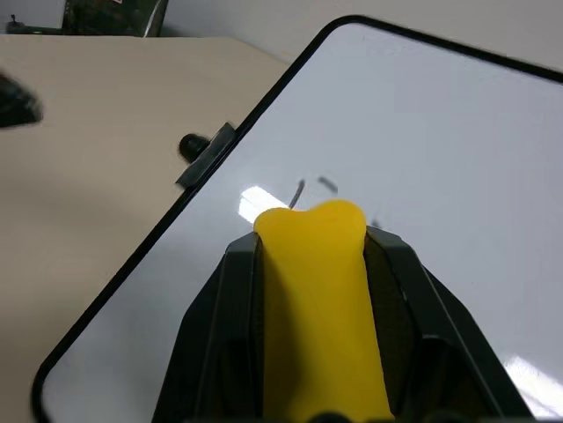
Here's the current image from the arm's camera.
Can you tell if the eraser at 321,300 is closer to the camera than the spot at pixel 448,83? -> Yes.
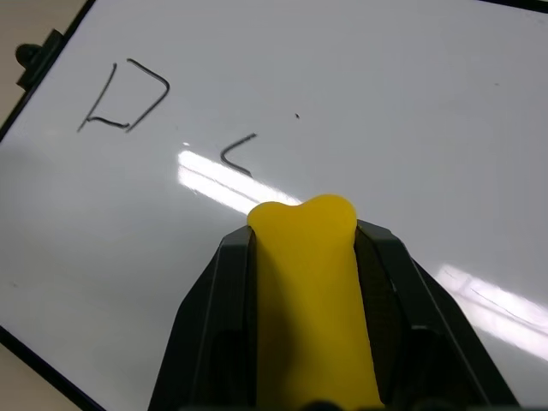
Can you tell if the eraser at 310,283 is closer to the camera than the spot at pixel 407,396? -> No.
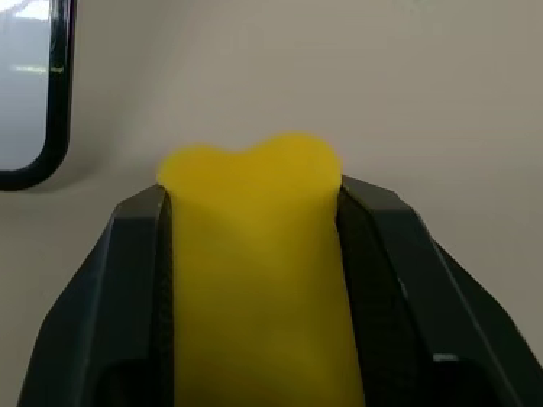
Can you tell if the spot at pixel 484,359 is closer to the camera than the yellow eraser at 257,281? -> Yes.
